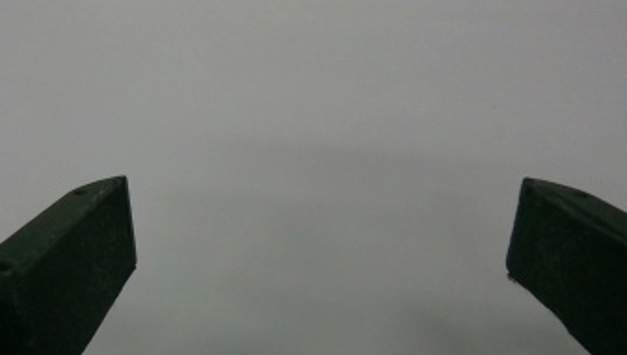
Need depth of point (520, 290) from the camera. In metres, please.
0.124 metres
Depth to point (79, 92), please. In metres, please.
0.186 metres
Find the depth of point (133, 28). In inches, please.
8.8 inches
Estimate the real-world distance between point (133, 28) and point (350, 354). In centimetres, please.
20.9 centimetres
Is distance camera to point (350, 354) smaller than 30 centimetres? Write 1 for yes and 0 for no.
1
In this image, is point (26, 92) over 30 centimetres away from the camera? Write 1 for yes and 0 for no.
0
